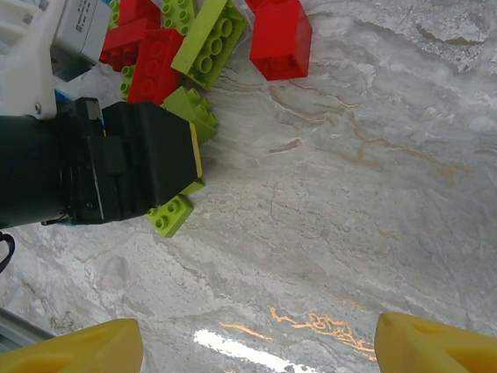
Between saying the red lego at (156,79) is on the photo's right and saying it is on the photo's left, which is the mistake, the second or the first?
The first
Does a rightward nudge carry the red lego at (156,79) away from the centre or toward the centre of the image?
Toward the centre
